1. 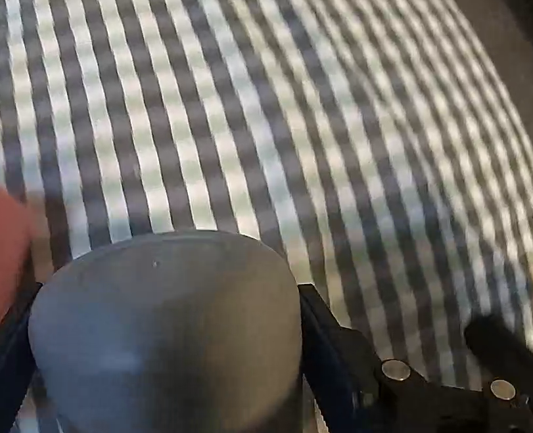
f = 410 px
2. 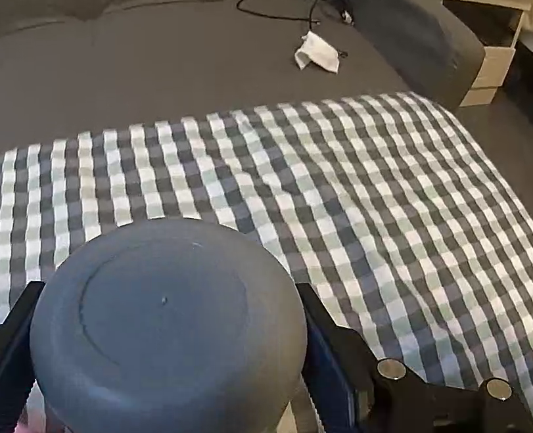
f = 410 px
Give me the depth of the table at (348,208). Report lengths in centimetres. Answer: 23.8 cm
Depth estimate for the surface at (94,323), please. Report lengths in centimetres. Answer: 8.0 cm
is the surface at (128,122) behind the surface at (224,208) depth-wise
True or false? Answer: true
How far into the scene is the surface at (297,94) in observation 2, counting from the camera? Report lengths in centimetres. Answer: 65.8 cm
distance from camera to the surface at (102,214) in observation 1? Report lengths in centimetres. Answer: 17.0 cm
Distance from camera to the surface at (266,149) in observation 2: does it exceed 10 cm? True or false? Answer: true
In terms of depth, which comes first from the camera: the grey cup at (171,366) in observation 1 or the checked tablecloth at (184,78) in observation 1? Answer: the grey cup
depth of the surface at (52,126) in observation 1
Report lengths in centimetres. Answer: 17.4 cm
